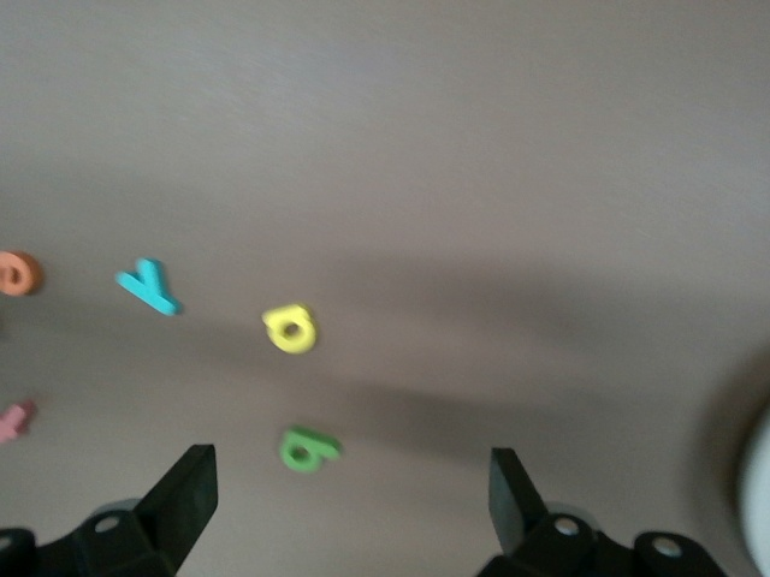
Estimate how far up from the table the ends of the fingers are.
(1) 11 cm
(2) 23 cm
(1)

